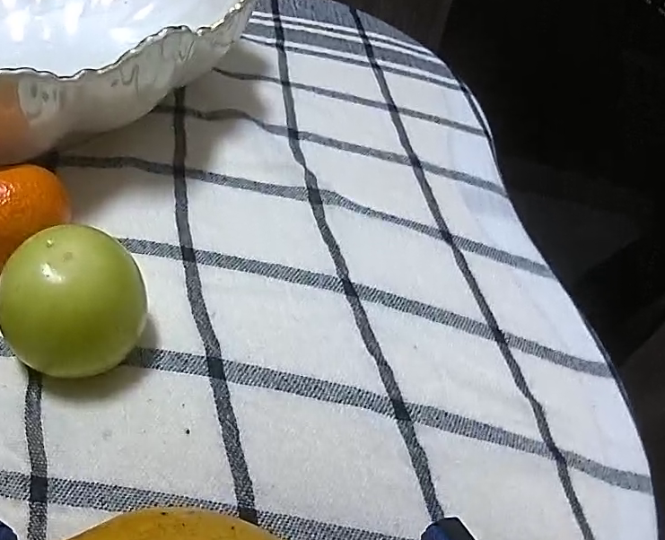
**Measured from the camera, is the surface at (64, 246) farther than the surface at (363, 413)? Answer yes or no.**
No.

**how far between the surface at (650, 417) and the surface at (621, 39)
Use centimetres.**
34.5

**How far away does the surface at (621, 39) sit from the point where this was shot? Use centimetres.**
45.7

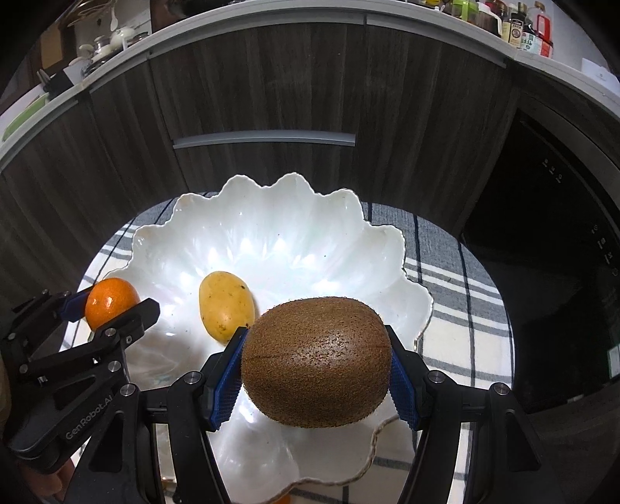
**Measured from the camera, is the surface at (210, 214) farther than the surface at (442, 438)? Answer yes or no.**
Yes.

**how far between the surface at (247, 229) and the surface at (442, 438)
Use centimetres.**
24.9

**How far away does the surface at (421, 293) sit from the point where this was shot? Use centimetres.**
15.8

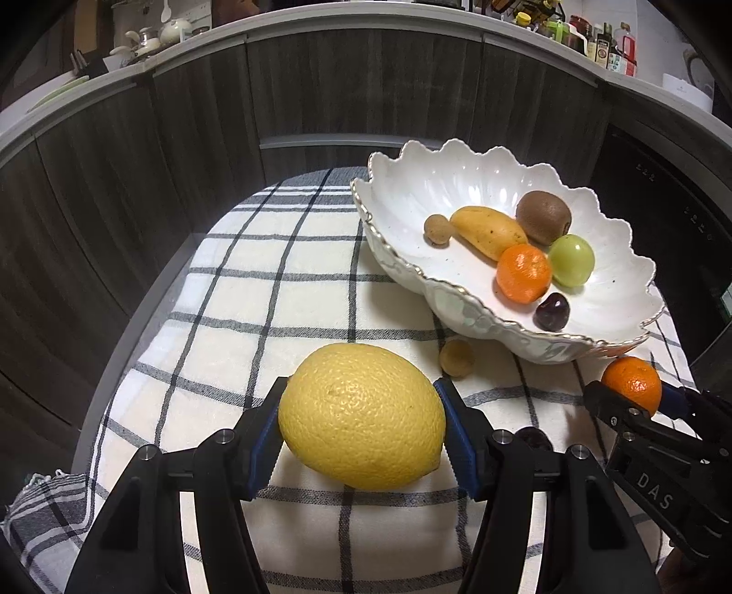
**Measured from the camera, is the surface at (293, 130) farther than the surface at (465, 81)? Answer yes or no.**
Yes.

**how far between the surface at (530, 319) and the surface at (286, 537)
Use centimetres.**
21.9

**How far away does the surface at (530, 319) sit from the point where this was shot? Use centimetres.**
19.1

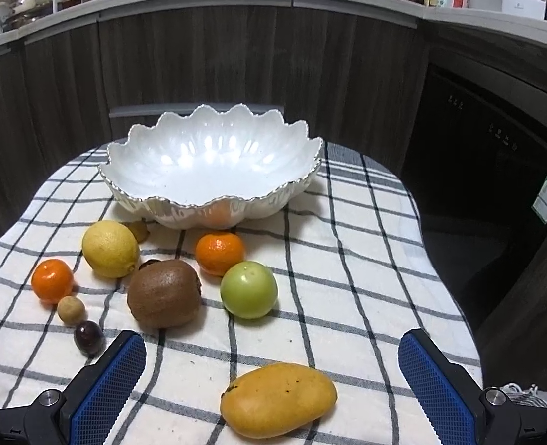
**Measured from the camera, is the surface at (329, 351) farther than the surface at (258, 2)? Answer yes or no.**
No.

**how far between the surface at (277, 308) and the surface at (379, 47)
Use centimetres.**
82.9

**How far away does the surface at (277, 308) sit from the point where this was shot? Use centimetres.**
26.5

